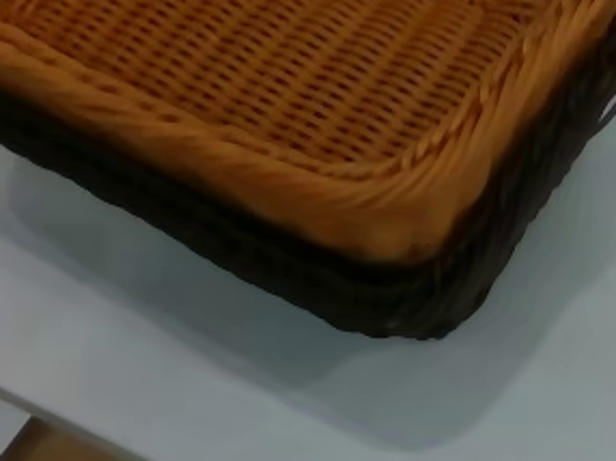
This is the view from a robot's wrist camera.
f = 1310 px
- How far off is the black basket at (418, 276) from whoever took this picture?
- 44.7 centimeters
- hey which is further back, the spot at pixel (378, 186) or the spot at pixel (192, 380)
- the spot at pixel (192, 380)
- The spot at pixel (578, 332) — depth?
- 53.0 centimeters
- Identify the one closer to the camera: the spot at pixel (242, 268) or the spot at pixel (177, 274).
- the spot at pixel (242, 268)
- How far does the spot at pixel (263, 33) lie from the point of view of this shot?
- 58.4 centimeters
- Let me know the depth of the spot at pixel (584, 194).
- 56.6 centimeters
